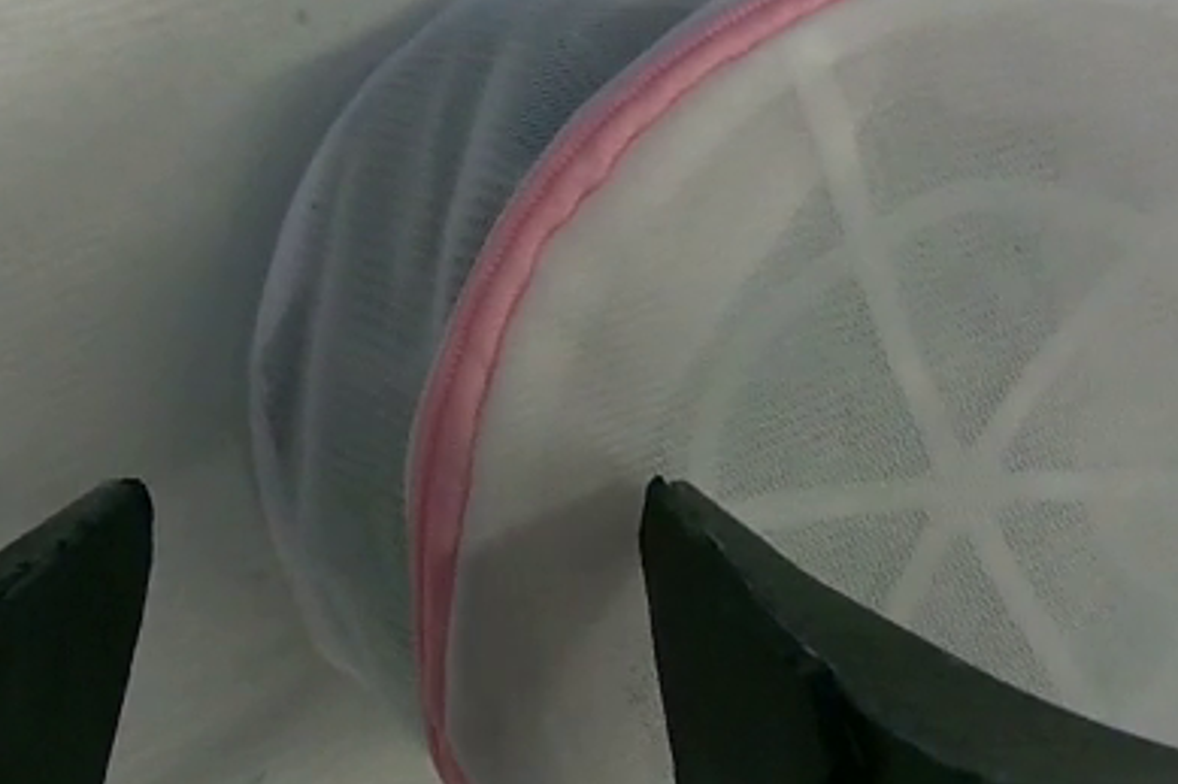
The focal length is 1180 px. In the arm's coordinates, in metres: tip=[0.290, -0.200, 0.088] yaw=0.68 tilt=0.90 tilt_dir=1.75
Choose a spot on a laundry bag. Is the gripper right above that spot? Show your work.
Laundry bag: pixel (958, 228)
Going straight down, the gripper lands at: (411, 485)
Offset right in the image: about 0.064 m
Offset up in the image: about 0.033 m
Image right, in the arm's axes = (cos(yaw), sin(yaw)) = (cos(0.68), sin(0.68)) = (0.778, 0.629)
Image up, in the arm's axes = (-sin(yaw), cos(yaw)) = (-0.629, 0.778)
Move = offset right * image right + offset up * image up = 0.064 * (0.778, 0.629) + 0.033 * (-0.629, 0.778) = (0.029, 0.066) m
New position = tip + move = (0.290, -0.200) + (0.029, 0.066) = (0.319, -0.134) m
Distance to move = sqrt(0.029^2 + 0.066^2) = 0.072 m
Lined up (within 0.02 m)? 0.072 >= 0.02, so no
